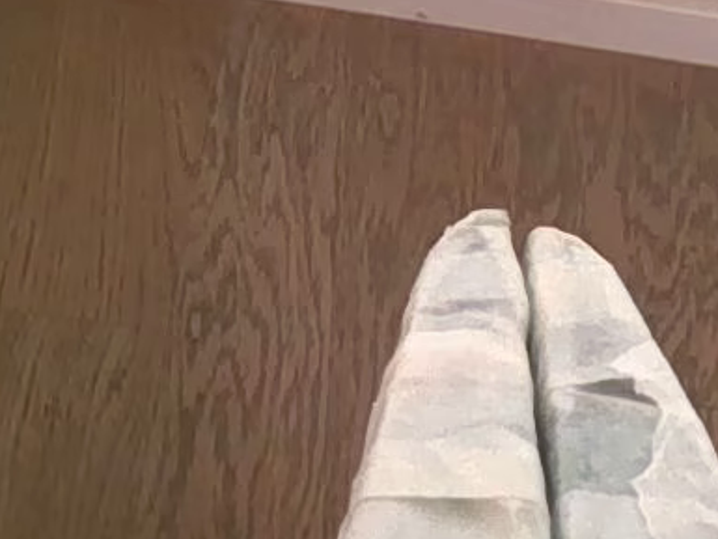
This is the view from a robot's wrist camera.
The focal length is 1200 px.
point column 204, row 109 observed depth (millimeters): 764
straight-line distance point column 263, row 17 to point column 213, row 144 (millimeters): 92
camera range to point column 86, row 68 (millimeters): 768
point column 263, row 17 observed depth (millimeters): 781
